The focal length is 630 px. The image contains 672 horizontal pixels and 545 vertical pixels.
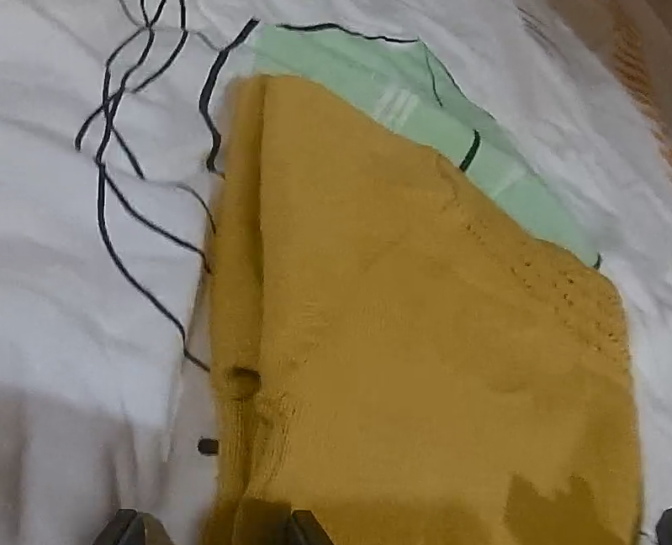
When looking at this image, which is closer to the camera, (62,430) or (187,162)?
(62,430)

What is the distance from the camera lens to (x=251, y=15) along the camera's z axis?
0.282 metres

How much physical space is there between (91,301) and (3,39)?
0.336 feet

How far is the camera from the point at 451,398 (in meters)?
0.191

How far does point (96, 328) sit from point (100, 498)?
4.3 centimetres

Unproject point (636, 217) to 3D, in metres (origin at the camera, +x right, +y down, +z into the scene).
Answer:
(0.250, -0.054, 0.479)

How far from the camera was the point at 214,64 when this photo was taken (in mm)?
244

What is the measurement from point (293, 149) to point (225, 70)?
0.194 ft

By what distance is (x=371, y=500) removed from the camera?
0.155 meters

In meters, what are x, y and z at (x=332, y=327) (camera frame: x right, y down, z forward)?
(-0.001, 0.015, 0.176)

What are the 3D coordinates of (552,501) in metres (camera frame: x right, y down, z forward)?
(0.078, 0.075, 0.199)

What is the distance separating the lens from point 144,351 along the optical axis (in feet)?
0.506

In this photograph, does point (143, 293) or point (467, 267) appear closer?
point (143, 293)

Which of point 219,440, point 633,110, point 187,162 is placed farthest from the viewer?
point 633,110

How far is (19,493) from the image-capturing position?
11.6 cm

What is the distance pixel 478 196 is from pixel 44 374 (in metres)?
0.192

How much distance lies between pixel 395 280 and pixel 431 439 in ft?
0.169

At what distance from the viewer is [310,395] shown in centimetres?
16.0

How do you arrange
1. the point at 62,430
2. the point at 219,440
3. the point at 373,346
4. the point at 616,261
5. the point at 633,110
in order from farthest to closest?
1. the point at 633,110
2. the point at 616,261
3. the point at 373,346
4. the point at 219,440
5. the point at 62,430

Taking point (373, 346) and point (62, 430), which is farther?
point (373, 346)

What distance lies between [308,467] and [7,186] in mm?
109

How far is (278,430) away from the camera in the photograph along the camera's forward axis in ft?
0.491

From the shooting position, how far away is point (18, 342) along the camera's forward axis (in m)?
0.133
